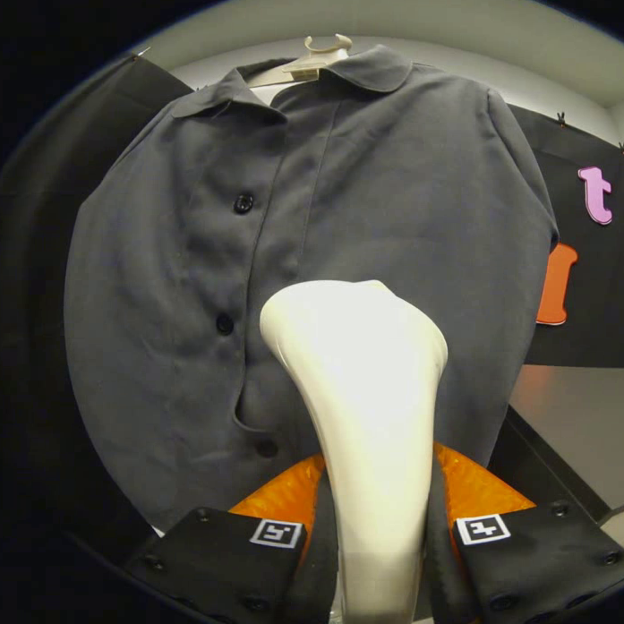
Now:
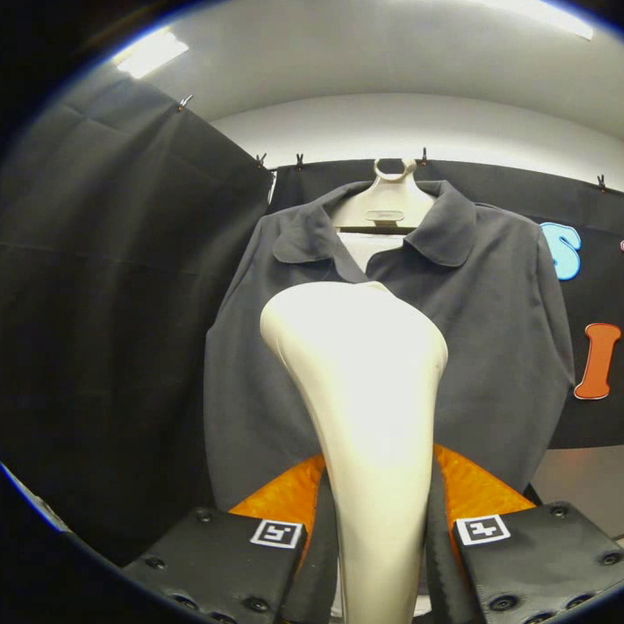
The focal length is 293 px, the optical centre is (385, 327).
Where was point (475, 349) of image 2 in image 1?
[409, 174]
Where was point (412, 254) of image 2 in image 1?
[329, 83]
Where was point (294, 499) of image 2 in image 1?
on the gripper
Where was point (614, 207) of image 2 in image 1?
[573, 142]
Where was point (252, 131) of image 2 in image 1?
[203, 70]
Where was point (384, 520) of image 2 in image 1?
on the gripper
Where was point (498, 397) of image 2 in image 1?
[448, 240]
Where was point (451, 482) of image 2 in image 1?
on the gripper
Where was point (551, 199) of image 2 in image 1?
hidden
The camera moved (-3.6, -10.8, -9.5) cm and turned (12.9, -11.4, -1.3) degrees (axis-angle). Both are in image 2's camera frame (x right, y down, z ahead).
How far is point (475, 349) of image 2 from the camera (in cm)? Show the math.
Match in image 1: (409, 174)
Lens distortion: too large to triangulate
Estimated depth: about 29.4 cm
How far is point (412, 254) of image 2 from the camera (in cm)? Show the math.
Match in image 1: (329, 83)
Lens distortion: too large to triangulate
Estimated depth: about 31.3 cm
